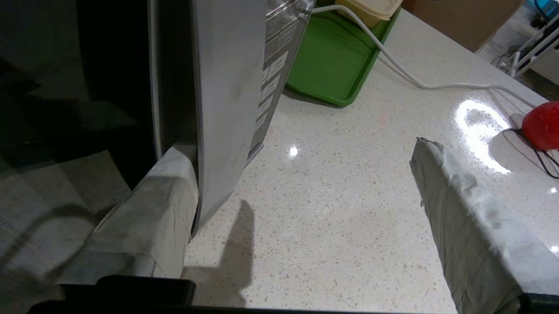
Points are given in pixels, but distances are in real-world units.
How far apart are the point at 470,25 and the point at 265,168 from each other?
174.6 cm

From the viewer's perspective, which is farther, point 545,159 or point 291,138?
point 545,159

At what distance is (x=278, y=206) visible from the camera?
0.285 metres

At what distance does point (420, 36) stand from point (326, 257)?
464 millimetres

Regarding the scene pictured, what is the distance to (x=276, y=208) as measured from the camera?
0.283 m

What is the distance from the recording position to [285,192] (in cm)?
29.6

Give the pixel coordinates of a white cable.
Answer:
[403,72]

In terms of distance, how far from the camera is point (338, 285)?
10.14 inches

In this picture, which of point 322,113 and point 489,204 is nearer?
point 489,204

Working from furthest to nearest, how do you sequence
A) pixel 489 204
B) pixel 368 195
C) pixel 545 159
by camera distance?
pixel 545 159, pixel 368 195, pixel 489 204

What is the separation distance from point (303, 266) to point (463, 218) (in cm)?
19.4

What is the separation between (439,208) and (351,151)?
0.251 metres

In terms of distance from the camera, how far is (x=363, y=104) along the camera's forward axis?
1.304ft

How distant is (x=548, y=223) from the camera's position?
396 millimetres

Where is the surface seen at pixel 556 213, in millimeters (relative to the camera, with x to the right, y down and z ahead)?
(397, 82, 411)

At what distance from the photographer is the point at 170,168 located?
0.099m

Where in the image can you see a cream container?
(367,5)

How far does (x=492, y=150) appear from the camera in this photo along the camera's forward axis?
0.438 m

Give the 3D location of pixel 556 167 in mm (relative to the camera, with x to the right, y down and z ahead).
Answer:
(451, 17, 466)
